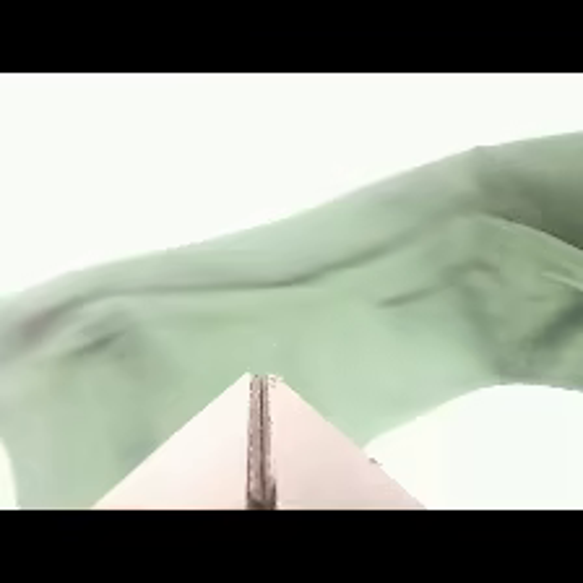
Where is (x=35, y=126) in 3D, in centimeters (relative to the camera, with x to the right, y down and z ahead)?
(-11.5, -8.5, 30.3)

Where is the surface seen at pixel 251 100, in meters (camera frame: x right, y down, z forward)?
(-0.011, -0.111, 0.344)

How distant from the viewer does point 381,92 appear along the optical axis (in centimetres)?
37.3

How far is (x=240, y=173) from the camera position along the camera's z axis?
34.6cm

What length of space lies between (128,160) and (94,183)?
2.1 centimetres

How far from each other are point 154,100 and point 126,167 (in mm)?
38

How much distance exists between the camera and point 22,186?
1.001ft

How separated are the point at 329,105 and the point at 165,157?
10.2cm

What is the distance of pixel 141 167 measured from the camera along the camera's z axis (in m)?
0.326

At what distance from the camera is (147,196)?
0.329 meters

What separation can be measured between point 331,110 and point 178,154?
0.096 m

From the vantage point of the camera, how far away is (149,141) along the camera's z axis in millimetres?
327

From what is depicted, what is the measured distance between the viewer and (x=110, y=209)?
0.323 metres

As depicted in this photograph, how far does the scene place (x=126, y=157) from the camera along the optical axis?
0.322 m

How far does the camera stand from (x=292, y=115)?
35.5cm

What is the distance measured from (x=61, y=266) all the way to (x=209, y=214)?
0.083m

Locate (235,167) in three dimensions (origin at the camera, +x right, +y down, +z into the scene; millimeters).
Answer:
(-20, -74, 344)

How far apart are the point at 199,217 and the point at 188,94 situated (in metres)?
0.064
